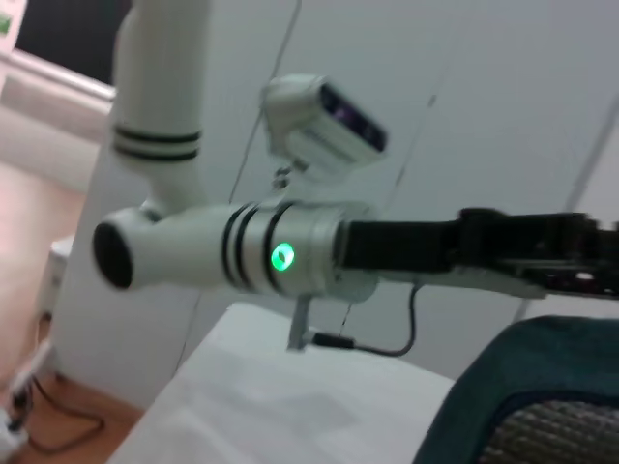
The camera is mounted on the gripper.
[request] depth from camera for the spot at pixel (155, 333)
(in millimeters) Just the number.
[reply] 1509
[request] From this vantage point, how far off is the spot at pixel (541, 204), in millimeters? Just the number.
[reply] 1252
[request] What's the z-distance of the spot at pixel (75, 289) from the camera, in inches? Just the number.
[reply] 60.2
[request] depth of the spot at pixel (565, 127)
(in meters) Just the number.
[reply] 1.220
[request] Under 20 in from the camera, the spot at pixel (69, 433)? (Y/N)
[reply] N.
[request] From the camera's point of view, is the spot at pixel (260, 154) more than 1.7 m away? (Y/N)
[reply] N.
